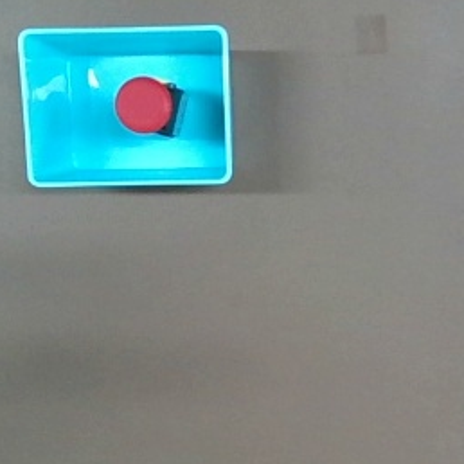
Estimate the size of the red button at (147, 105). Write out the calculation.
Physical size: about 3.9 cm
Edges: (116, 105), (173, 105)
Size in pixels = 173 - 116 = 57 px
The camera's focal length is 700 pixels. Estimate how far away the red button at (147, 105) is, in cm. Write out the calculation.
Distance = focal length * physical size / size in pixels = 700 * 3.9 / 57 = 47.9 cm
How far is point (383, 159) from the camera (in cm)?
55.5
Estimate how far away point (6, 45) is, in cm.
54.2
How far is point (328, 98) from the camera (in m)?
0.548
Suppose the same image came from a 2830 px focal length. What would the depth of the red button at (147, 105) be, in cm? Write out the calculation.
Distance = focal length * physical size / size in pixels = 2830 * 3.9 / 57 = 193.6 cm
